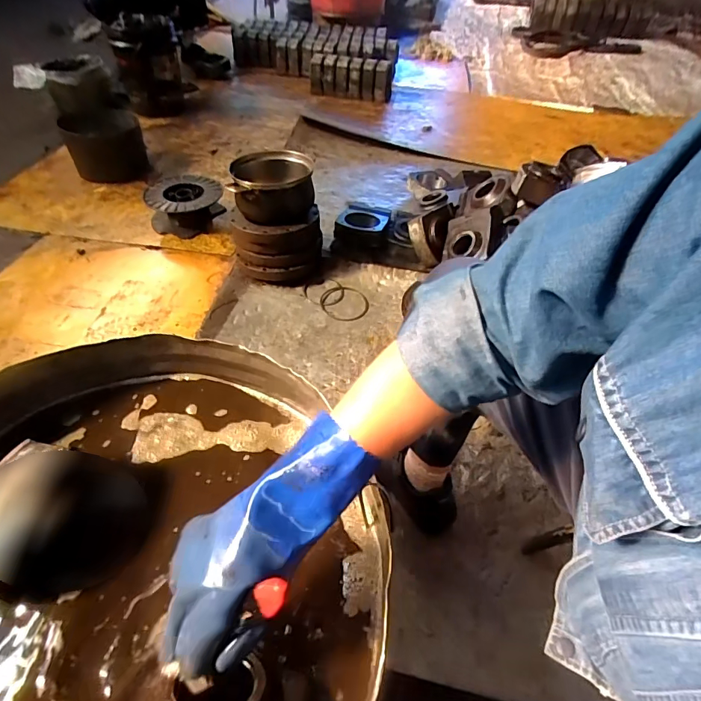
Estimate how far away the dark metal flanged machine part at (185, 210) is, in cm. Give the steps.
Opposite edges: (147, 206), (223, 206)
Real size ≈ 23.7 cm
Apparent size = 223 − 147 = 76 px
Focal length ≈ 430 px
Distance = focal length × real size / apparent size = 430 × 23.7 / 76 = 134.1 cm
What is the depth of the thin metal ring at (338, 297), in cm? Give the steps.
Opposite edges: (318, 302), (369, 302)
Real size ≈ 13.6 cm
Apparent size = 369 − 318 = 51 px
Distance = focal length × real size / apparent size = 430 × 13.6 / 51 = 114.7 cm
